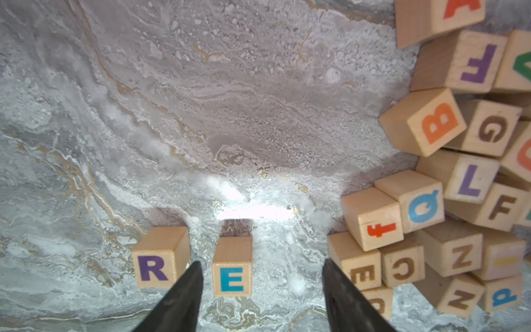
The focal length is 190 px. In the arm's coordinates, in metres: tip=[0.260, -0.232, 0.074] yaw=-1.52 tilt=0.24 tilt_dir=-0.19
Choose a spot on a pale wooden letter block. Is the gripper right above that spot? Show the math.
Pale wooden letter block: at (161, 253)
Going straight down, the gripper lands at: (259, 208)
Gap right in the picture ≈ -0.070 m
Gap up in the picture ≈ -0.015 m
Picture right, in the arm's axes = (cos(yaw), sin(yaw)) = (cos(-1.52), sin(-1.52)) = (0.051, -0.999)
Picture up, in the arm's axes = (-sin(yaw), cos(yaw)) = (0.999, 0.051)
Move = gap right · picture right + gap up · picture up = -0.070 · (0.051, -0.999) + (-0.015) · (0.999, 0.051) = (-0.019, 0.069) m
New position = tip + move = (0.260, -0.232) + (-0.019, 0.069) = (0.241, -0.163) m
Distance to move = √((-0.019)² + 0.069²) = 0.072 m
Lined up (within 0.02 m)? 0.072 ≥ 0.02, so no
